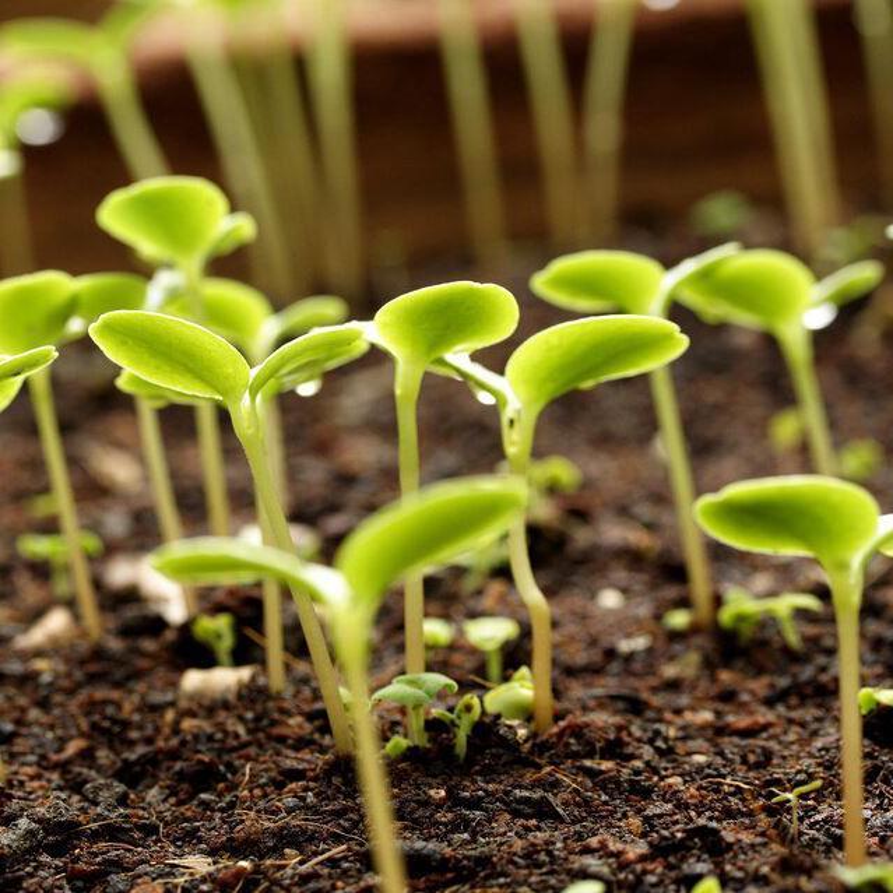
| gripper opening for the green sprout located at <521, 415> | 2.8cm. |
| the oval green leaf located at <793, 517> z-depth | 18.4cm. |
| the tiny seedling located at <412, 358> max extent | 4.6cm. |
| the slender stem located at <284, 542> measured length | 4.5cm. |
| camera-nearest of the small green shoot located at <760, 608> and the slender stem located at <284, 542> | The slender stem. |
